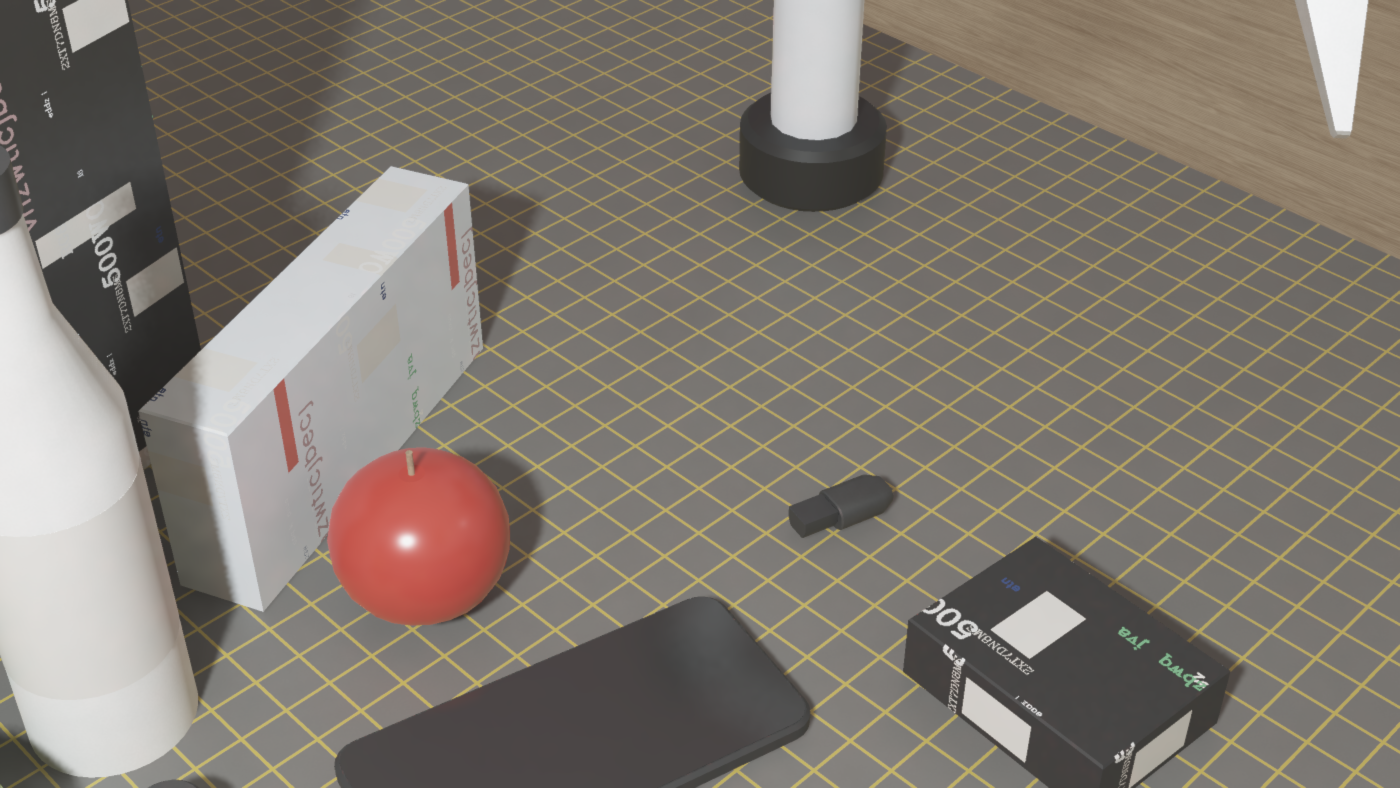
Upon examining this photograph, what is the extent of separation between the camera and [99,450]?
57.4 cm

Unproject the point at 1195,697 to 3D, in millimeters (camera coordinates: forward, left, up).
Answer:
(640, -172, -105)

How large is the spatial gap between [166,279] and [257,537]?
0.413 ft

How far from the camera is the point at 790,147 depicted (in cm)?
91.5

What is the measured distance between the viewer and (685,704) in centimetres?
66.4

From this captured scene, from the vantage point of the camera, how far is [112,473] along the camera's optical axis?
583mm

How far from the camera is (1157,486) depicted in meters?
0.77

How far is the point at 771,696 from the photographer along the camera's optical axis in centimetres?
66.7

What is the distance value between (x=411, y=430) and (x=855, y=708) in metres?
0.24

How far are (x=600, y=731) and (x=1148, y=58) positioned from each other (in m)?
2.53

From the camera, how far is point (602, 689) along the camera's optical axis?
670 millimetres

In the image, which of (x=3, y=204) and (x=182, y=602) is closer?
(x=3, y=204)

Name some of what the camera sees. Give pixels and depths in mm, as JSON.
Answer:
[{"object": "box", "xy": [1064, 672], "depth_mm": 648}]

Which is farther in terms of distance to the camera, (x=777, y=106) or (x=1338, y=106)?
(x=777, y=106)

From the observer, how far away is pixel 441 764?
0.64 metres

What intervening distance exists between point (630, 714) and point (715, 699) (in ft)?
0.10

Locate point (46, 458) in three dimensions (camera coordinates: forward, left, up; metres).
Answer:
(0.563, 0.199, -0.020)
